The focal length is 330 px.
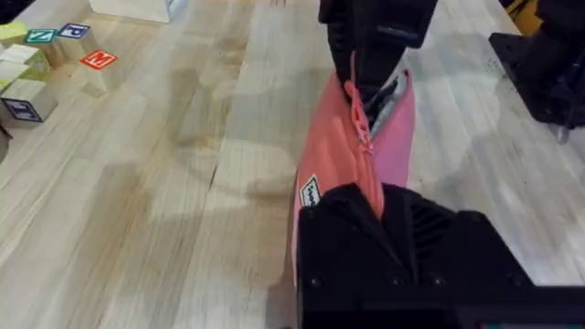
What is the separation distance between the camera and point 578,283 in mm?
291

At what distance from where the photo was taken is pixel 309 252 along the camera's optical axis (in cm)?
13.2

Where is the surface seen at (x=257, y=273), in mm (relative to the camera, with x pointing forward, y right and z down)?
(267, -26, 85)

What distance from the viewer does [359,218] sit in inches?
6.11

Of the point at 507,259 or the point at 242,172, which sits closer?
the point at 507,259

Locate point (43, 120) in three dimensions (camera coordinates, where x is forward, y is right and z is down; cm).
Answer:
(34.1, -25.3, -4.9)

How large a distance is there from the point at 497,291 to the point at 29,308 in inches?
11.36

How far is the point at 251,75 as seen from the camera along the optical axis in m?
0.423

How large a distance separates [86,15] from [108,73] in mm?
173

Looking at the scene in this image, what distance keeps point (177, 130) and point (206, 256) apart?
0.148 meters

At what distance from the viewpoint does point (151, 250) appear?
27.0 centimetres

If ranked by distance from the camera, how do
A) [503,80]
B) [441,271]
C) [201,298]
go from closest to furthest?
[441,271], [201,298], [503,80]

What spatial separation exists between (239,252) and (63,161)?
19.3 cm

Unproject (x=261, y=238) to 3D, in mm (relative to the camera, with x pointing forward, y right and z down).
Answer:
(287, -24, 60)

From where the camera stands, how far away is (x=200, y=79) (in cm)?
40.9

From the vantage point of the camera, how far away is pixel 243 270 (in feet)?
0.879

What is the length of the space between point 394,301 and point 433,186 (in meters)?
0.265

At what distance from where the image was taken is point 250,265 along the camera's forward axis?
271 millimetres

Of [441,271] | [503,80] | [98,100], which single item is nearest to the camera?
[441,271]

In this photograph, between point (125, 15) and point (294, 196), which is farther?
point (125, 15)

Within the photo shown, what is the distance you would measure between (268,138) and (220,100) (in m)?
0.079

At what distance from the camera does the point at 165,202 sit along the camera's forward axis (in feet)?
0.981

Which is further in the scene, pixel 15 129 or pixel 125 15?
pixel 125 15
